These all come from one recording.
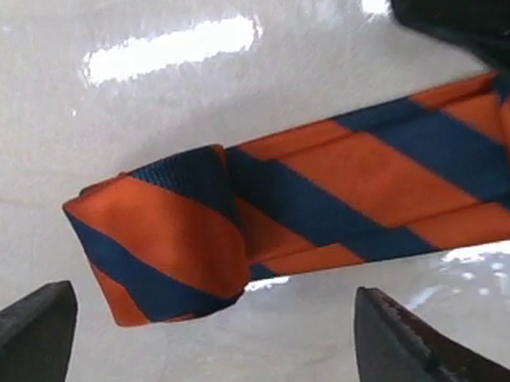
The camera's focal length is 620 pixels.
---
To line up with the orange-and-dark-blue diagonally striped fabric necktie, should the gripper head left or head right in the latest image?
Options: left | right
right
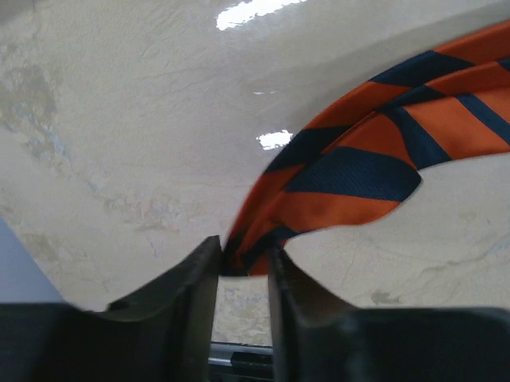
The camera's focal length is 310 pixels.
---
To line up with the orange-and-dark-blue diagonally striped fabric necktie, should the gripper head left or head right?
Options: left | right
right
